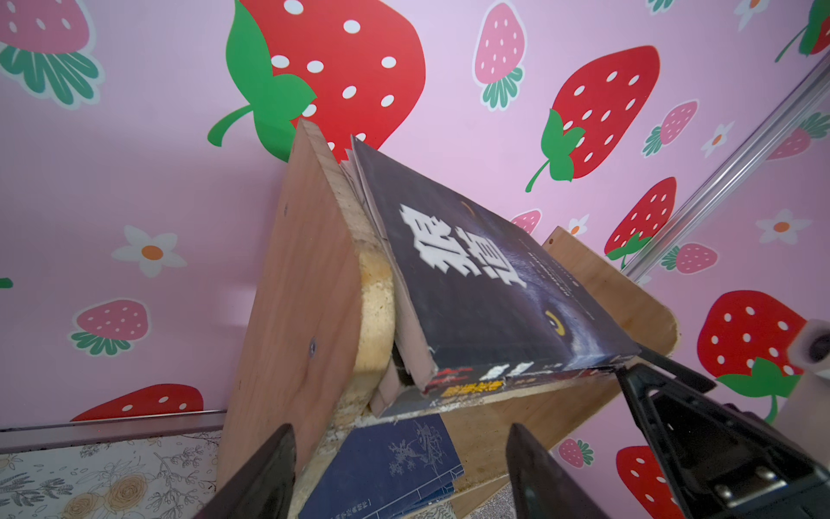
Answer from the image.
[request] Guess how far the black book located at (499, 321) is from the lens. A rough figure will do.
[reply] 13 centimeters
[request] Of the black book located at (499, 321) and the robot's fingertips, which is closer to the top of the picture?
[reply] the black book located at (499, 321)
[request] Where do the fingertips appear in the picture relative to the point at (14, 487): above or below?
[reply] above
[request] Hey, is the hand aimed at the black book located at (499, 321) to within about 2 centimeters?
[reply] no
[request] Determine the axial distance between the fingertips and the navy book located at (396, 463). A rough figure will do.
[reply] 11 centimeters
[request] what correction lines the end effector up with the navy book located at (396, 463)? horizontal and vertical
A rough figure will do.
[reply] 1 centimeter to the left, then 20 centimeters down
